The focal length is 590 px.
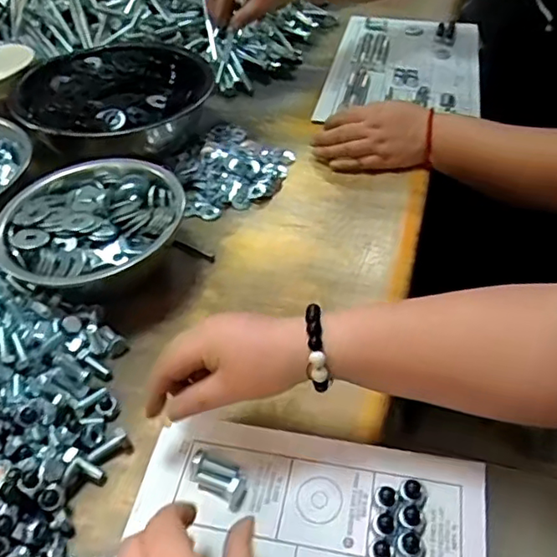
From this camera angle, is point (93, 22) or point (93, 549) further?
point (93, 22)

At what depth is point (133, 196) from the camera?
587mm

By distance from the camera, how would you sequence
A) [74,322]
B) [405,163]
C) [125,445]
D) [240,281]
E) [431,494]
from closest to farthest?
[431,494]
[125,445]
[74,322]
[240,281]
[405,163]

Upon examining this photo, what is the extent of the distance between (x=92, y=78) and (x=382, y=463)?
1.964ft

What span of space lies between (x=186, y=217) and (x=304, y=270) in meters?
0.154

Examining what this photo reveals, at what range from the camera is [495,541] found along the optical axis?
1.116 meters

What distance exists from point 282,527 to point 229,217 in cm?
35.6

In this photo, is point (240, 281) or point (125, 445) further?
point (240, 281)

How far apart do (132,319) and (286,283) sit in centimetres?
14.9

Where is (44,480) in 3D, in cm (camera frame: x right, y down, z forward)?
(-16.1, 13.9, 41.3)

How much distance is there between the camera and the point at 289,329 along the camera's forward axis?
0.374m

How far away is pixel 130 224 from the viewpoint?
549 millimetres

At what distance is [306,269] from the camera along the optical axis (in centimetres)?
58.4

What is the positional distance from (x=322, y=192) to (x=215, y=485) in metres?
0.384

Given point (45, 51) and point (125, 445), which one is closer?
point (125, 445)

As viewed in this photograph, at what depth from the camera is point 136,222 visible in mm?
545

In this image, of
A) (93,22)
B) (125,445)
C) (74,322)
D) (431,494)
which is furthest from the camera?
(93,22)

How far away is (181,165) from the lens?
27.92 inches

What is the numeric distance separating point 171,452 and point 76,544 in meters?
0.085

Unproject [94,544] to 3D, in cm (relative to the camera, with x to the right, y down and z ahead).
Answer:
(-12.4, 18.0, 40.6)

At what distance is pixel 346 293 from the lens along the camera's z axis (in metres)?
0.568

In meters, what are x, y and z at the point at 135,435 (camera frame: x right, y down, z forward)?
(-0.110, 0.121, 0.461)

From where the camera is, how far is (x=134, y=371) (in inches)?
20.01
